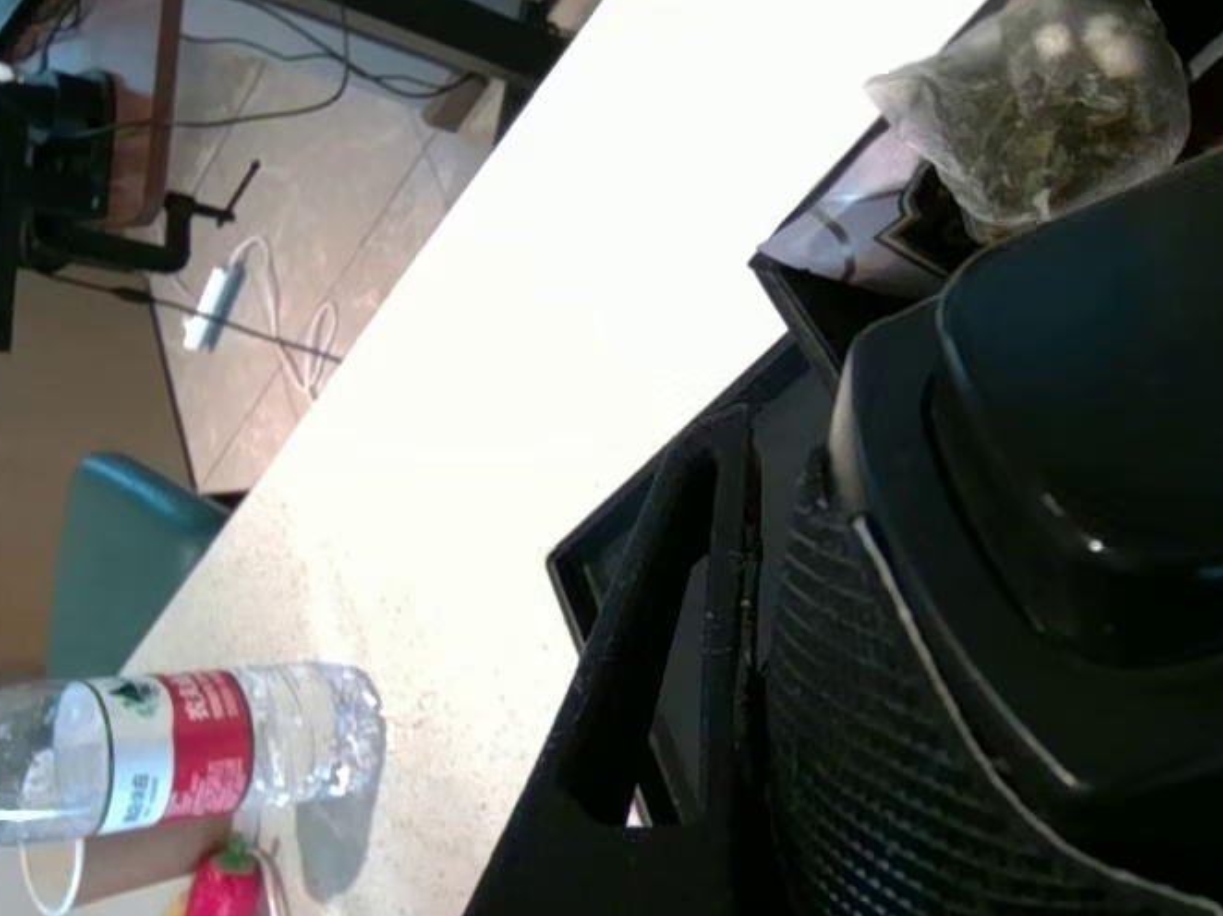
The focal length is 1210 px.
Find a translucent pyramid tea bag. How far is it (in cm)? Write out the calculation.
Pixel: (1048, 98)
Opposite edges: (939, 174), (1163, 31)
Size in the image = √((1163 − 939)² + (174 − 31)²) = 266 px
Actual size ≈ 4.7 cm
Distance from the camera = focal length × actual size ÷ size in the image = 1210 × 4.7 ÷ 266 = 21.4 cm
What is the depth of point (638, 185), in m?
0.463
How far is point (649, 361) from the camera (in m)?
0.455
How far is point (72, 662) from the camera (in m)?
1.496
